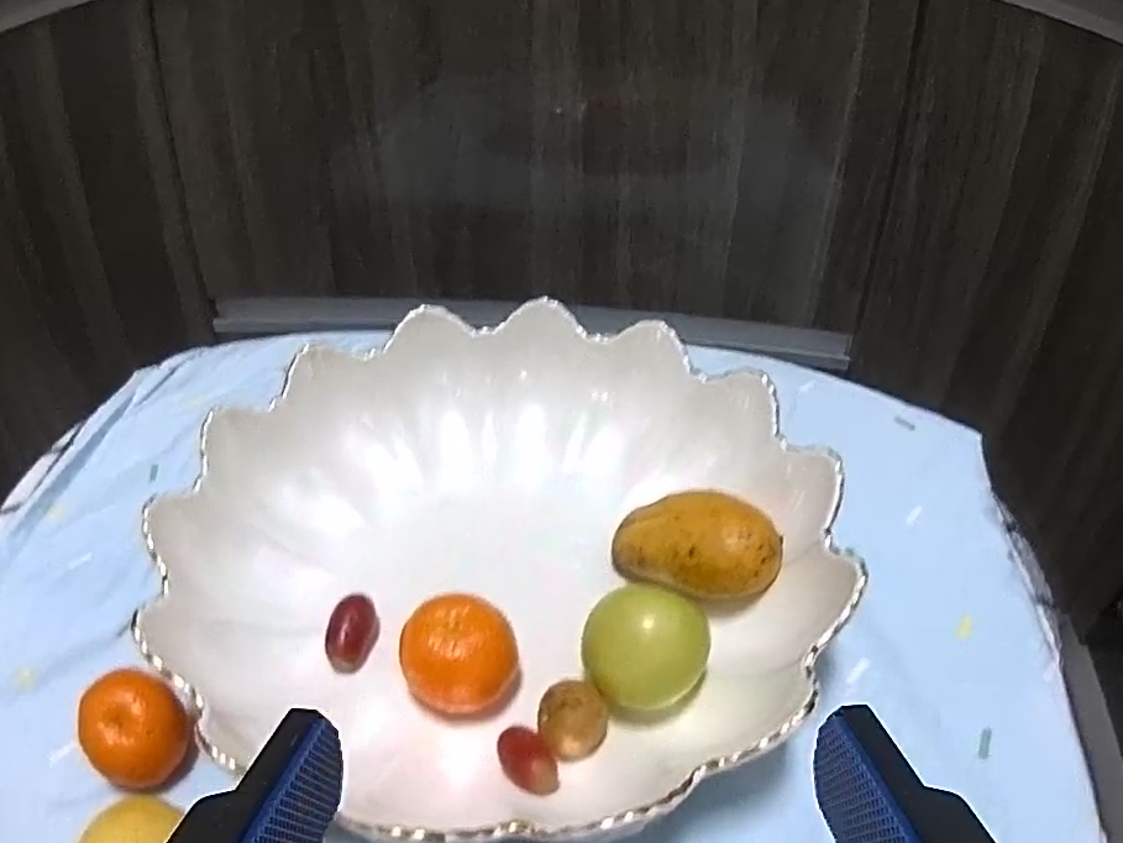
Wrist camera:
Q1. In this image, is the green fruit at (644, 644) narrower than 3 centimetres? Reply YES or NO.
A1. NO

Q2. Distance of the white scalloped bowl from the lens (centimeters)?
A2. 38.8 centimetres

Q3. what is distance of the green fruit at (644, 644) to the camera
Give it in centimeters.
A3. 26.8 centimetres

